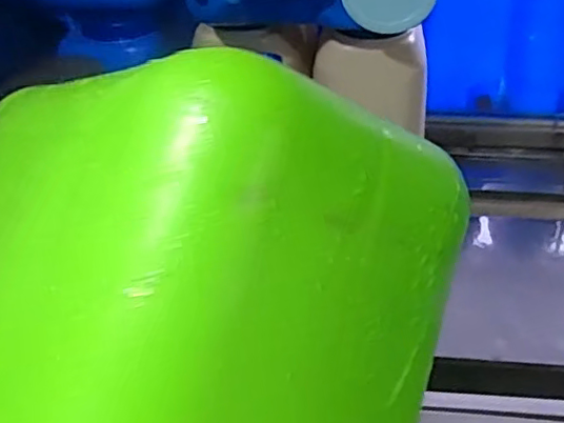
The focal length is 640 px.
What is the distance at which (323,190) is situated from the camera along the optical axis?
23.9 cm

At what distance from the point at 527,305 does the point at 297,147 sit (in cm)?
97.7

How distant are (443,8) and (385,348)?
4.162ft

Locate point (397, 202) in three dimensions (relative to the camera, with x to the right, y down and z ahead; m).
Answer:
(0.047, -0.004, 0.256)

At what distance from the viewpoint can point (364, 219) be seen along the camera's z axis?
24.7 cm

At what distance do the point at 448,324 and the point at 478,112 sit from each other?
62.9 cm

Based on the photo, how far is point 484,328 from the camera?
106.9cm

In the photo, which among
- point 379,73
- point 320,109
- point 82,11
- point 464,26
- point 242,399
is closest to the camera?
point 242,399

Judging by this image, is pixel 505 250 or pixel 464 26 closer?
pixel 505 250

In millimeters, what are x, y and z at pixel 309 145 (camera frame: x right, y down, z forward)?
(11, -25, 238)

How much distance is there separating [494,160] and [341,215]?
1.207 m

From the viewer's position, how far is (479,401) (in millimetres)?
980

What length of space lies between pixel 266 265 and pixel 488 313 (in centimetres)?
95.8

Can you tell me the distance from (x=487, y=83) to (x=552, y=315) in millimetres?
624

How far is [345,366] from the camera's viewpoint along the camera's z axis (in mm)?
244

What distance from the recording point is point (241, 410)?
8.60 inches

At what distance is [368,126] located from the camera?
0.839ft

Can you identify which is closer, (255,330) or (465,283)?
(255,330)

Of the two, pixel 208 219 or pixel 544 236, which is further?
pixel 544 236

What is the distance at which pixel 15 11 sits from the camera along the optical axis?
1.060m

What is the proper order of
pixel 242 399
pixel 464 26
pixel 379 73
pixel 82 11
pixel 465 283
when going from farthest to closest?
pixel 464 26, pixel 465 283, pixel 82 11, pixel 379 73, pixel 242 399

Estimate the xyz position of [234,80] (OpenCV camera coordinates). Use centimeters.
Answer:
(-1.6, -4.7, 22.8)

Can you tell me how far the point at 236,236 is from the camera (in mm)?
223
